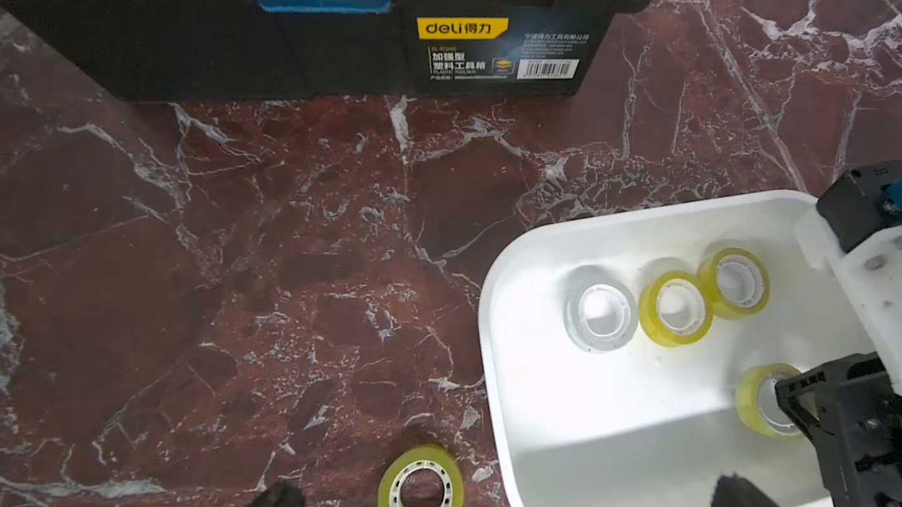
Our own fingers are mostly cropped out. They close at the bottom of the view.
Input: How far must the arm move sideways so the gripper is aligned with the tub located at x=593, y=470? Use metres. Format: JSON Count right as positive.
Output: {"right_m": 0.054}
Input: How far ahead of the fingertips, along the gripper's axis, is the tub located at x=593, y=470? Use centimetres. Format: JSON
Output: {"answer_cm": 12.2}
